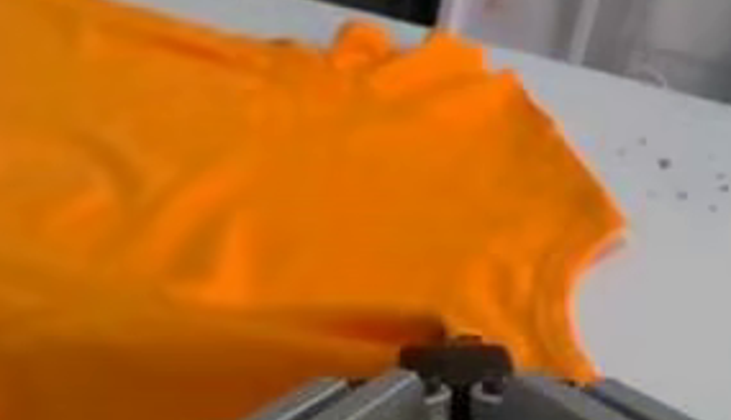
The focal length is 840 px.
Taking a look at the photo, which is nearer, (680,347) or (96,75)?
(680,347)

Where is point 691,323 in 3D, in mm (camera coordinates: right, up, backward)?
(158, -55, -403)

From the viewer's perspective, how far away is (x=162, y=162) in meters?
0.458

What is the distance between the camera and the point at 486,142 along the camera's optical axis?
1.776 ft

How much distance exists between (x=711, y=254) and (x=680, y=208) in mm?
47

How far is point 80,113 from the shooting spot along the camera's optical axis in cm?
48.9

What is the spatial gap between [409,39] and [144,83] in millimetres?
234

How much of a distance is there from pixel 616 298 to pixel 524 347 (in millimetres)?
74

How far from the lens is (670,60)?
1.930 meters

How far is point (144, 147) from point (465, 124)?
21.0 cm

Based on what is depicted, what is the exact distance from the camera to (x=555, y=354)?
1.170 feet

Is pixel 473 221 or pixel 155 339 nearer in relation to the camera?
pixel 155 339

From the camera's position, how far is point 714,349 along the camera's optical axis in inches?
15.36

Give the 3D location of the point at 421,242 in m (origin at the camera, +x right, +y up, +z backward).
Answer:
(0.029, -0.016, -0.429)

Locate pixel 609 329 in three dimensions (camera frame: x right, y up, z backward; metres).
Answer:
(0.114, -0.055, -0.392)

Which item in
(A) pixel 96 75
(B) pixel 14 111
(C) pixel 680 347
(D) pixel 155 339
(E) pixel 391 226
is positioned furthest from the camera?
(A) pixel 96 75

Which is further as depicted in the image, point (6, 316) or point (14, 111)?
point (14, 111)

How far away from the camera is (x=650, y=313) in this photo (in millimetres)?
407

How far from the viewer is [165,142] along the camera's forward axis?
47.8cm

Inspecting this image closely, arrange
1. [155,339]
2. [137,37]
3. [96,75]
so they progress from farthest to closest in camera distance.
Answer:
[137,37] → [96,75] → [155,339]

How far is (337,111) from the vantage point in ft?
1.789

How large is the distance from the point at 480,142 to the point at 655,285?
158 mm

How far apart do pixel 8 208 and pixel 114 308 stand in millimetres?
98
